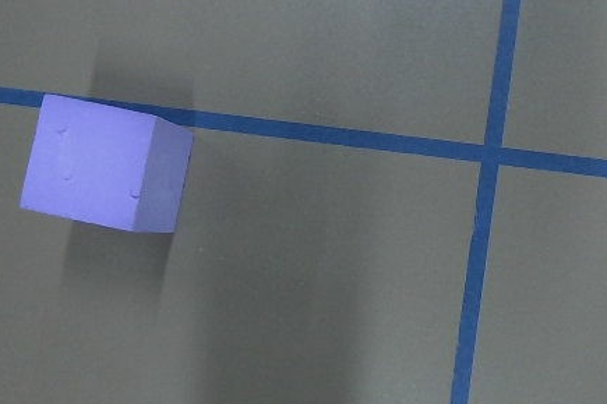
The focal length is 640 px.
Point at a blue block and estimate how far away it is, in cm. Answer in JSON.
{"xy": [108, 166], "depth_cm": 32.3}
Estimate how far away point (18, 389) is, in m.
0.382
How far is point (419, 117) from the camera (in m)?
0.371
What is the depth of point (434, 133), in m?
0.370
